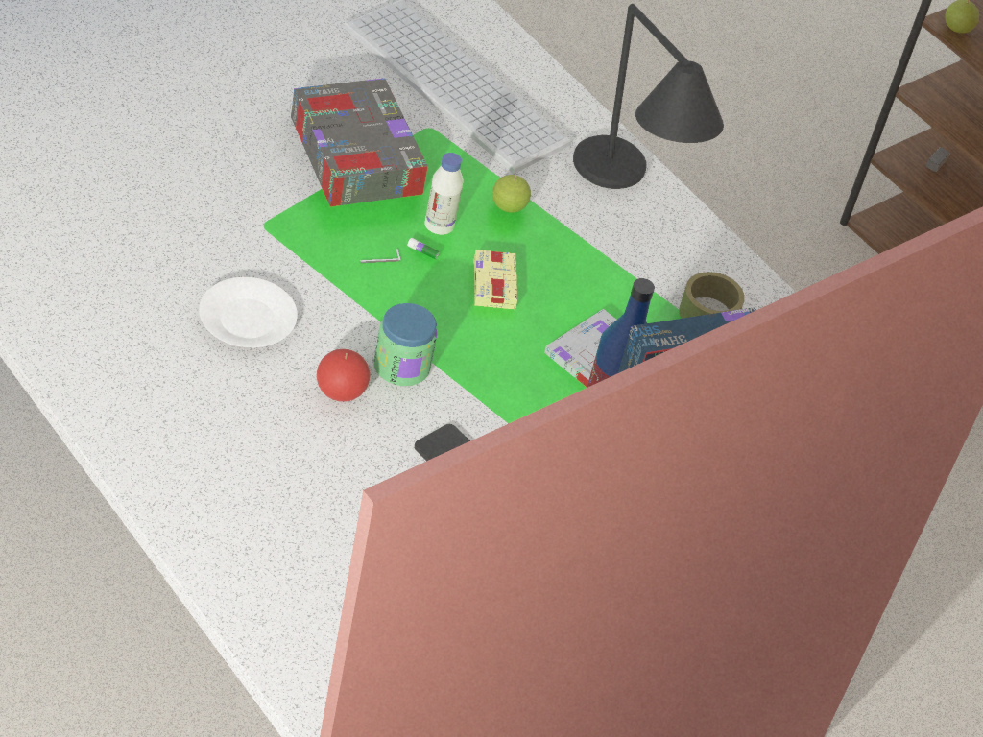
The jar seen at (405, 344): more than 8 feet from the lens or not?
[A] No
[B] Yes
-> B
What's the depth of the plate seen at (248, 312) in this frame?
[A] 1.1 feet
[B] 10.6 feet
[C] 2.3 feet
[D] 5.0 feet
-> B
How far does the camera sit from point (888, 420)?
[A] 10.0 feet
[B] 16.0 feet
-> A
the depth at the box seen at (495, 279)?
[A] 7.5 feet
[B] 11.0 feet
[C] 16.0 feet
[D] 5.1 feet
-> B
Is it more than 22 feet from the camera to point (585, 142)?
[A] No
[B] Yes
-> A
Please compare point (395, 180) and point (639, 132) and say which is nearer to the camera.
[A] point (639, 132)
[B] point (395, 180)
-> B
